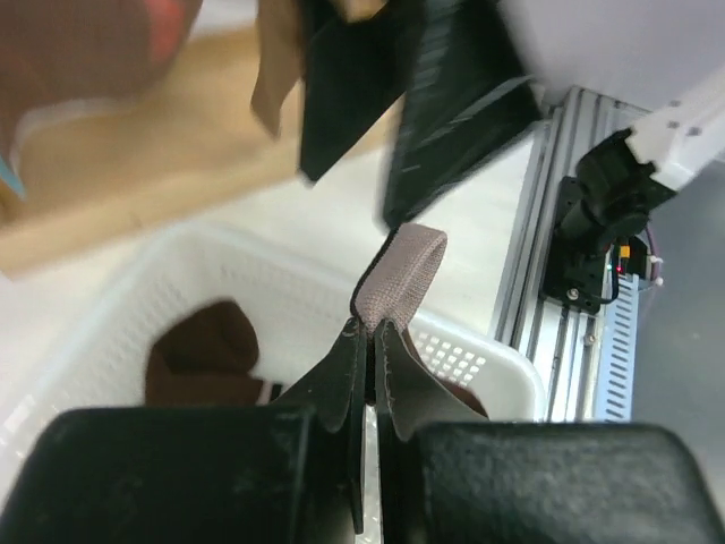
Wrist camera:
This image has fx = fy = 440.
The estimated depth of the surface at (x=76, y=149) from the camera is 49.6 centimetres.
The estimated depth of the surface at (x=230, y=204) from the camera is 49.8 centimetres.
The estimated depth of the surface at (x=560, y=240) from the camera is 53.1 centimetres.
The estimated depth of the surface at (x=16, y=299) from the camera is 41.2 centimetres.
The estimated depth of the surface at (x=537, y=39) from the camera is 66.8 centimetres.
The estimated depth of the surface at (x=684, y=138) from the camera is 38.2 centimetres.
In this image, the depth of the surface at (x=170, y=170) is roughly 47.6 centimetres.
